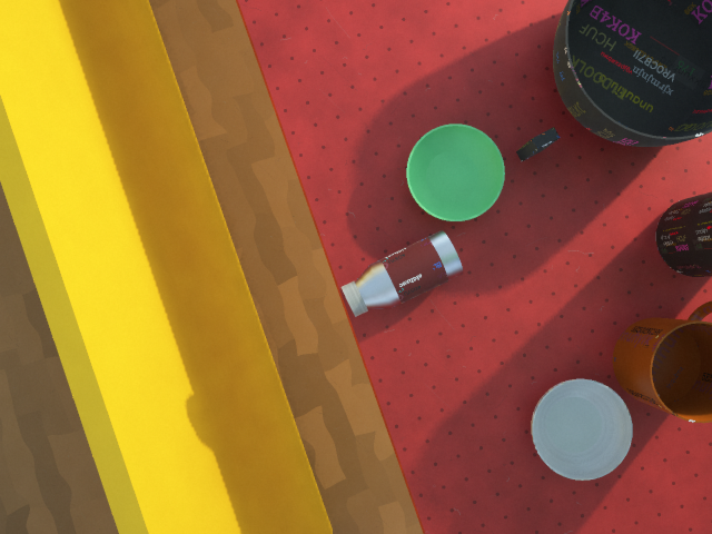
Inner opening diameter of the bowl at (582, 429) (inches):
3
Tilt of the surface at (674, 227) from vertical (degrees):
0
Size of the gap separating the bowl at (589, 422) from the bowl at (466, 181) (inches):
7
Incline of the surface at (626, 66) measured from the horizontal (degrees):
0
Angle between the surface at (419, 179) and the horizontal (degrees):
36
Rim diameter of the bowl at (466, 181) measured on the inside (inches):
3
